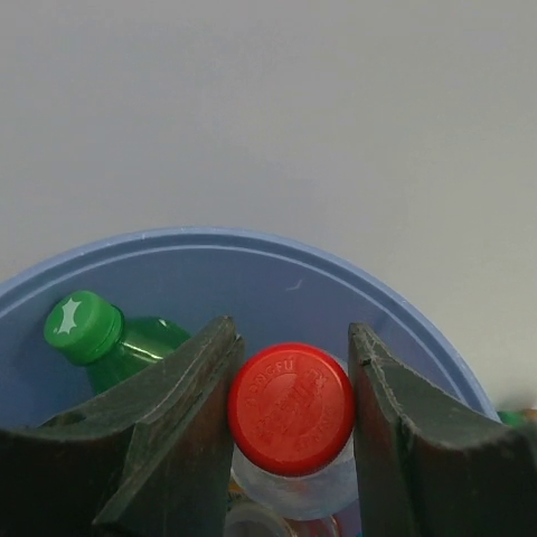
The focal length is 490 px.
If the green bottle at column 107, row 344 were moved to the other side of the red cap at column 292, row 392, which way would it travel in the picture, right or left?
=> right
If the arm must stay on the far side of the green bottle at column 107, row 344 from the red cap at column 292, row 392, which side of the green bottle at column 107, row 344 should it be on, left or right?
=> left
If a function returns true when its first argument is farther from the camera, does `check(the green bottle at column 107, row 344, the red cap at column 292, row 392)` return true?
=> yes
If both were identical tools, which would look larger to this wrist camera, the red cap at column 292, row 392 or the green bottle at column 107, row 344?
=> the red cap
